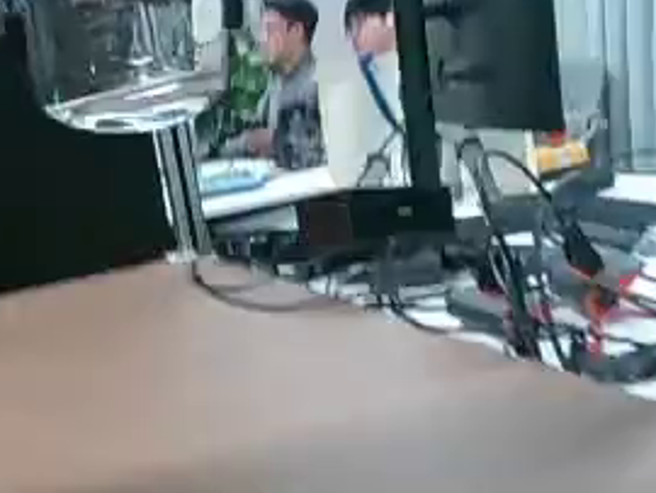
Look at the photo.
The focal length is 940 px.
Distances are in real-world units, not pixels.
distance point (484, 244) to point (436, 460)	602 millimeters.
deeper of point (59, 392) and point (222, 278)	Point (222, 278).
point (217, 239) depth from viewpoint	1461 millimeters.
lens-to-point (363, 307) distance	1000 millimeters.
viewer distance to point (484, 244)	1155 millimeters.
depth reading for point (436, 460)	580 millimeters.
